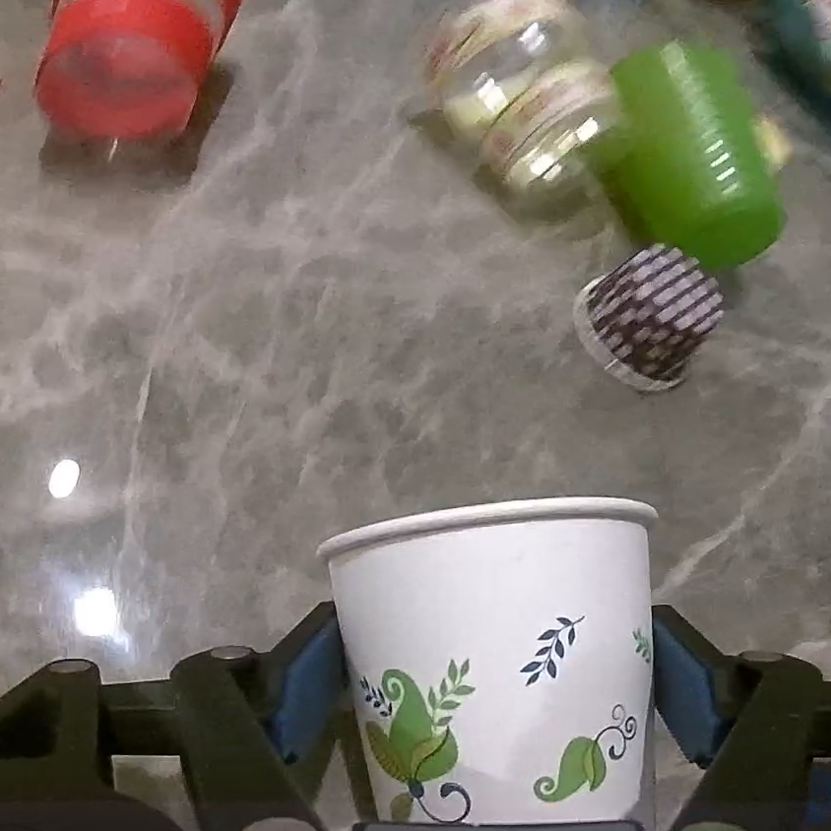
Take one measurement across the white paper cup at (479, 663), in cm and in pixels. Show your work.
Actual size ≈ 5.6 cm
Edge pixels: (349, 669), (650, 656)
Size in the image = √((650 - 349)² + (669 - 656)²) = 301 px
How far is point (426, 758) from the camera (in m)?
0.119
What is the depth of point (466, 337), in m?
0.238
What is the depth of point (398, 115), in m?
0.280
